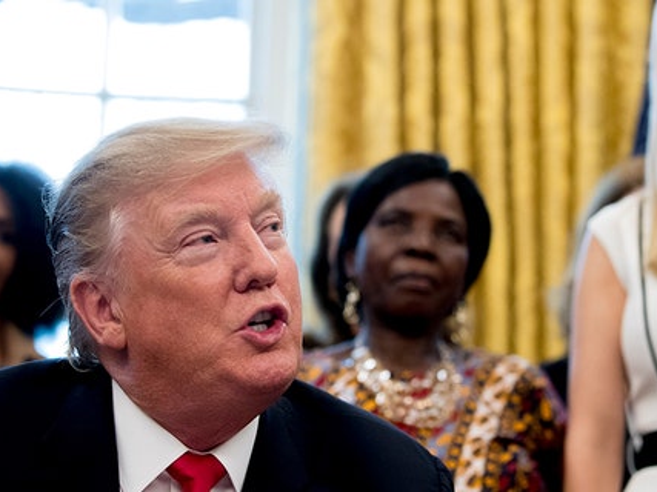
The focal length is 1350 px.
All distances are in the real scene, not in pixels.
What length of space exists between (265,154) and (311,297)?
212 centimetres

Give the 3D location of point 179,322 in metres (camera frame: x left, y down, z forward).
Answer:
(0.21, 0.11, 1.93)

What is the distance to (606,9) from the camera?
193 inches

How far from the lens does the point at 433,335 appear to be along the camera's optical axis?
130 inches

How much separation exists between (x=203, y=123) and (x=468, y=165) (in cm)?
273

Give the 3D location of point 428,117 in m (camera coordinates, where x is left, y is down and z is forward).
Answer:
(-0.35, -0.45, 4.68)

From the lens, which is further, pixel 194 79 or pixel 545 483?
pixel 194 79

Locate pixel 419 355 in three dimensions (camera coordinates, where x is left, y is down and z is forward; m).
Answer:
(-0.22, 0.27, 3.27)

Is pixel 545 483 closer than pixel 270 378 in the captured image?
No

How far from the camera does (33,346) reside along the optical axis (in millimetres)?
3455

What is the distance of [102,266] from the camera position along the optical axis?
6.63ft

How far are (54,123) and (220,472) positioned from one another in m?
2.97

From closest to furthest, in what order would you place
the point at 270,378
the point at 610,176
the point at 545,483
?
the point at 270,378, the point at 545,483, the point at 610,176

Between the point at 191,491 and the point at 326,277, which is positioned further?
the point at 326,277

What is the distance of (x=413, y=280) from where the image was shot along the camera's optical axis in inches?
127

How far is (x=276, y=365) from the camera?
188 cm

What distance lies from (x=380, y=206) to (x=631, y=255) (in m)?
0.73

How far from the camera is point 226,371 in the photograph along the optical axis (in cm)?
189

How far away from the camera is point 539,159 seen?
15.7 ft

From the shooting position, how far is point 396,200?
335 cm

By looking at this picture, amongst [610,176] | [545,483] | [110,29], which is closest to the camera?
[545,483]

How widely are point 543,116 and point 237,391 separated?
3.08m

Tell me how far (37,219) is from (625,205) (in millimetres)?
1554
